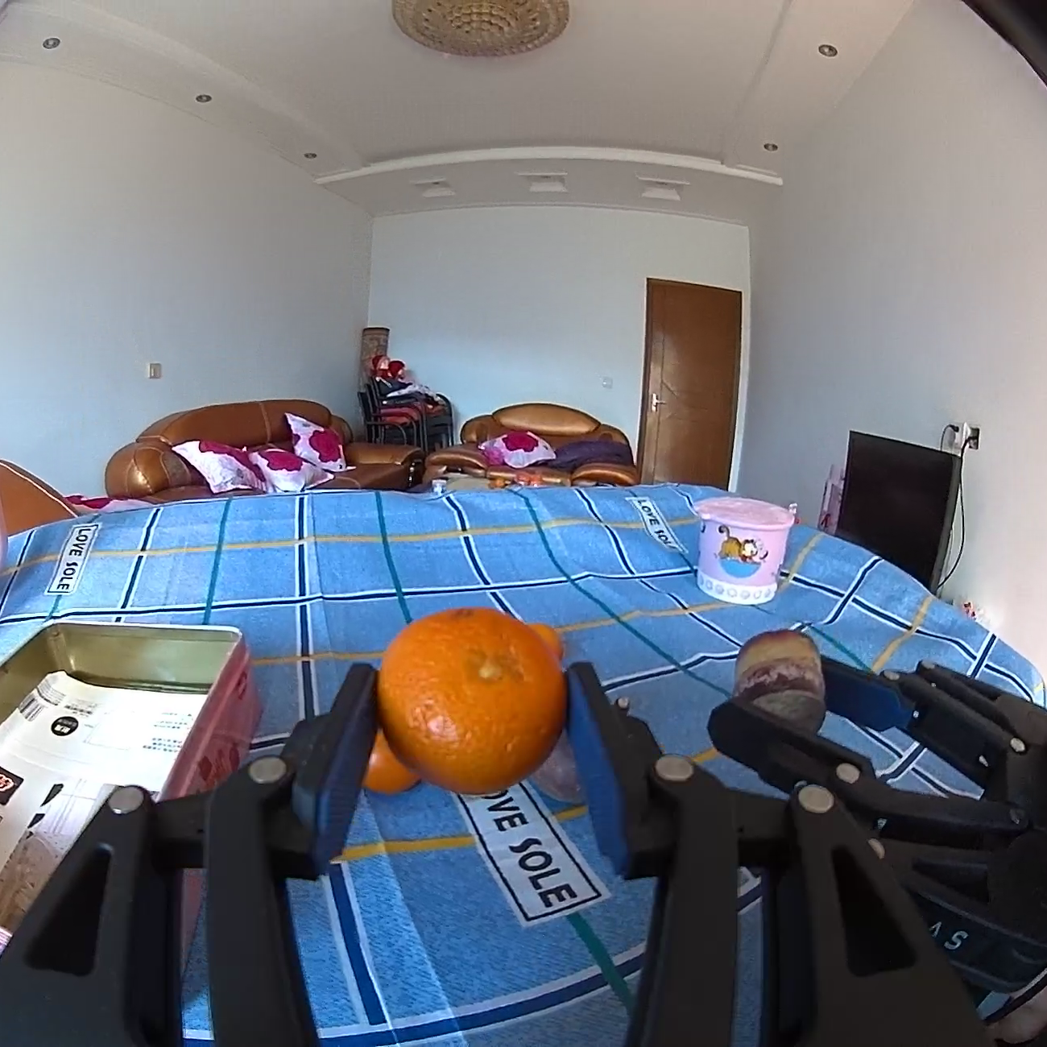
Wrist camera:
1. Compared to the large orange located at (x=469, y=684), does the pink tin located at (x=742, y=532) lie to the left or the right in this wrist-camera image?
right
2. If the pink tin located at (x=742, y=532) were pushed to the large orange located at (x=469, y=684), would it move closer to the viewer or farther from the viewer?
closer
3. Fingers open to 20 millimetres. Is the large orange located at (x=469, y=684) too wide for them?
yes
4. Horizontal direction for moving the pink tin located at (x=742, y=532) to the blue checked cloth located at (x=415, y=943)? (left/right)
left
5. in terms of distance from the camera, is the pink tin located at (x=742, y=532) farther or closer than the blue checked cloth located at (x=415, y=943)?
farther
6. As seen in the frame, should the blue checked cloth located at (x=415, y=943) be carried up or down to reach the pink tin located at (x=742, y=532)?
up
